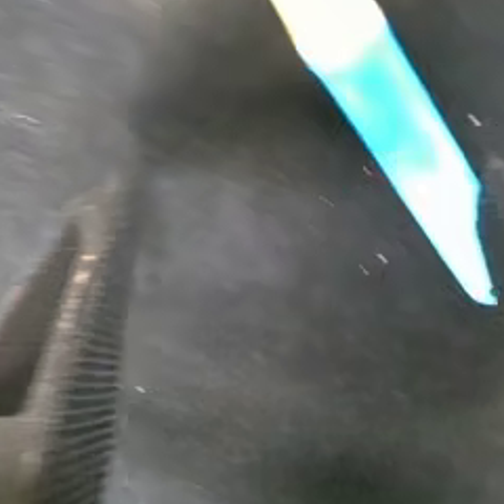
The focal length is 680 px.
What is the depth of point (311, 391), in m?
0.162
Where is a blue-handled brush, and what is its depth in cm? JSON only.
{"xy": [330, 13], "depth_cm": 11.8}
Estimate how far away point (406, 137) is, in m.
0.130
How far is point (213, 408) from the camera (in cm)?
16.4
